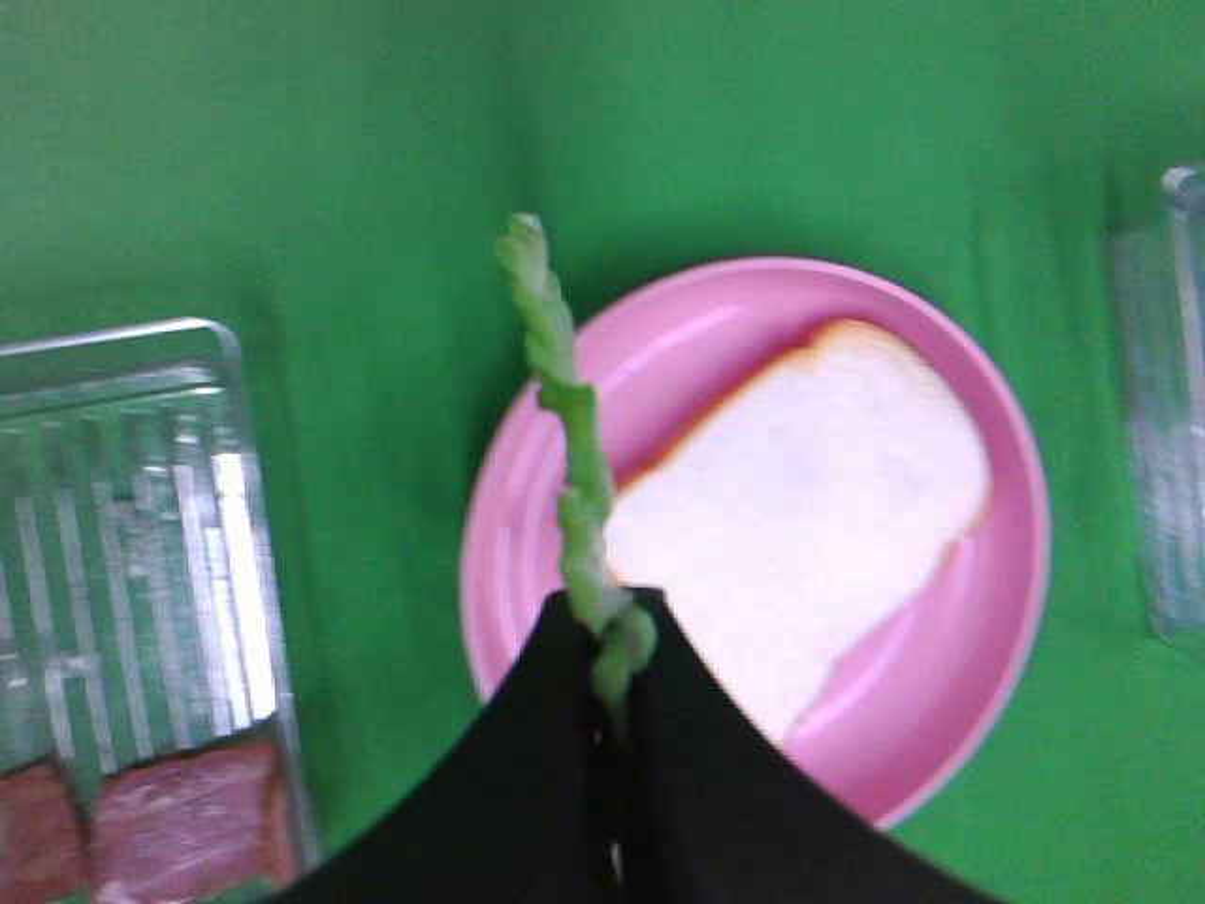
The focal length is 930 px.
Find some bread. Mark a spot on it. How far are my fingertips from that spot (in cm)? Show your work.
Where the fingertips would meet: at (598, 654), depth: about 12.1 cm
Bread: at (810, 503), depth: about 31.7 cm
Ahead = object depth - fingertip depth = 31.7 - 12.1 = 19.6 cm
Right of the fingertips: about 7.2 cm
Down from the fingertips: about 0.0 cm
Distance = sqrt(ahead^2 + right^2 + down^2) = sqrt(19.6^2 + 7.2^2 + 0.0^2) = 20.9 cm
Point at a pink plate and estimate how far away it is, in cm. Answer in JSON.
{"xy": [914, 697], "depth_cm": 34.5}
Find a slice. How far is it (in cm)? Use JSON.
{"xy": [44, 855], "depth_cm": 28.5}
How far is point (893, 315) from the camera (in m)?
0.324
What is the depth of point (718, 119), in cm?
33.4
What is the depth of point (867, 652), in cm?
34.5
